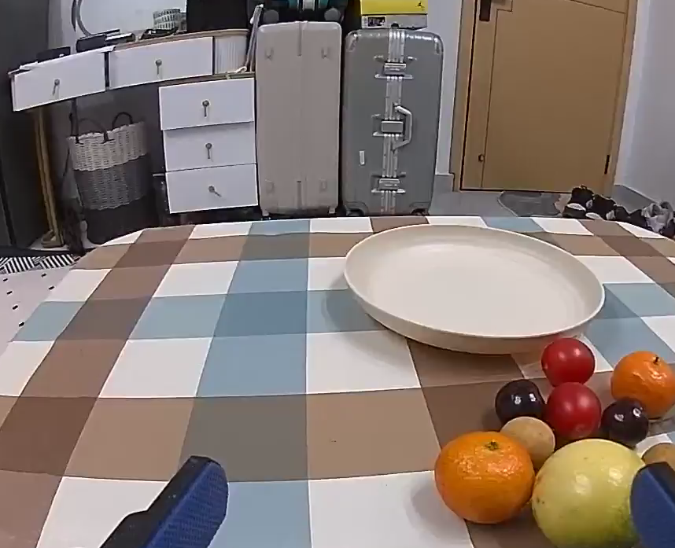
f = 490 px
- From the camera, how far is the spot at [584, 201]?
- 193 centimetres
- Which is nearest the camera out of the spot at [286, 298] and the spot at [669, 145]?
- the spot at [286, 298]
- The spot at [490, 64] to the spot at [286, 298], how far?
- 206 centimetres
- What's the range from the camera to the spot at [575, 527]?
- 14 centimetres
